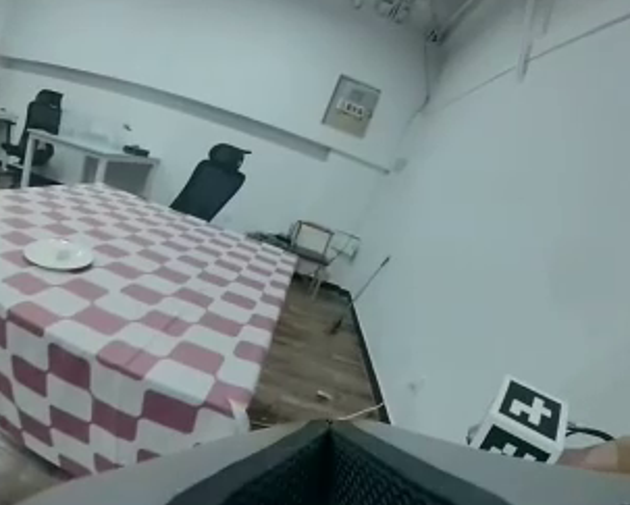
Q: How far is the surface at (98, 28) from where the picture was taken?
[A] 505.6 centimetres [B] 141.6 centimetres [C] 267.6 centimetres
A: [C] 267.6 centimetres
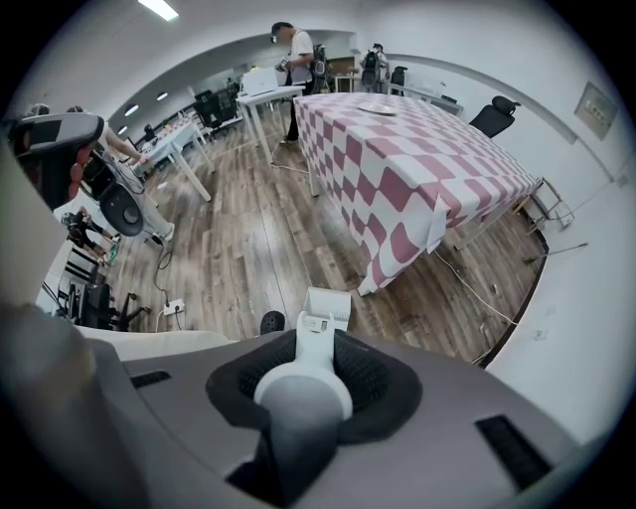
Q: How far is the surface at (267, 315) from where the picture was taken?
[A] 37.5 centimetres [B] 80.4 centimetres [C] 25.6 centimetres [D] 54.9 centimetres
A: [B] 80.4 centimetres
